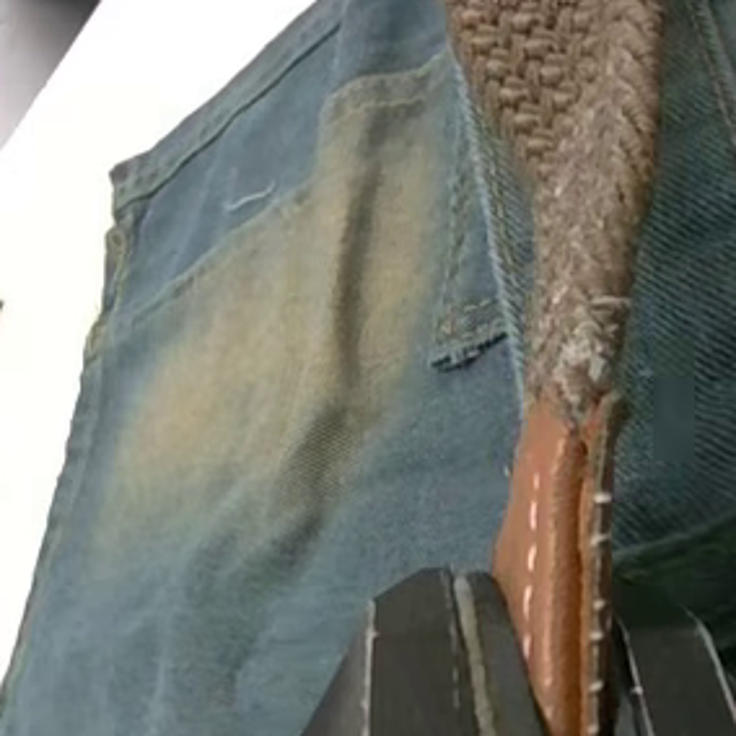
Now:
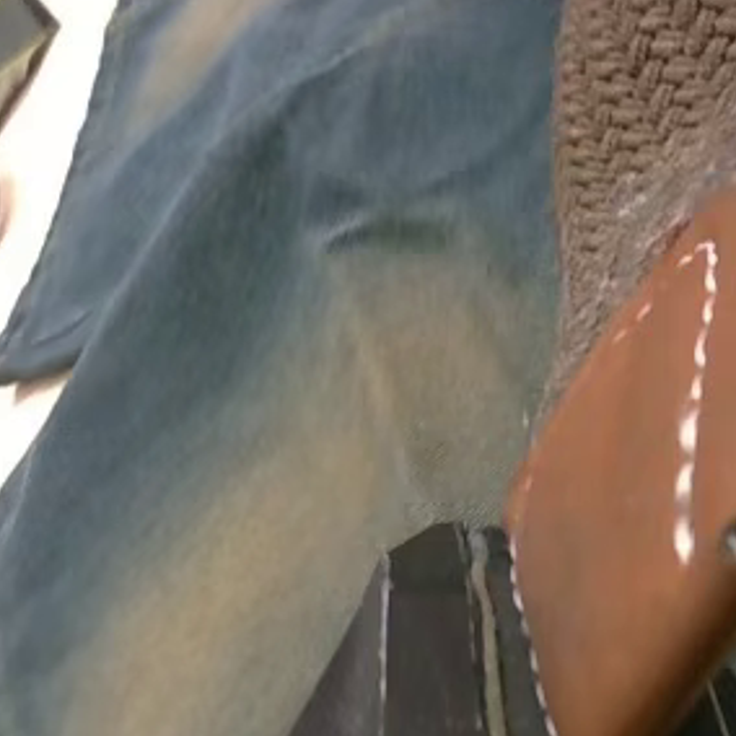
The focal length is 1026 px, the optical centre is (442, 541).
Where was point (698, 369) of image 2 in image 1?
moved
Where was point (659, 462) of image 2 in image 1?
moved
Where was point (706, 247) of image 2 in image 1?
moved
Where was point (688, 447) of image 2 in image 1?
moved
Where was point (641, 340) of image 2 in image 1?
moved
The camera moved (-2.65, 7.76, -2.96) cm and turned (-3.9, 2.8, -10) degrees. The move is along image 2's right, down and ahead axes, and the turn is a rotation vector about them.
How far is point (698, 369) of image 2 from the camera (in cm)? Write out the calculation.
Same point in image 1: it moved, so can't triangulate
Estimated depth ≈ 5.8 cm
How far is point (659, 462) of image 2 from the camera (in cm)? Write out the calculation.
Same point in image 1: it moved, so can't triangulate
Estimated depth ≈ 5.8 cm
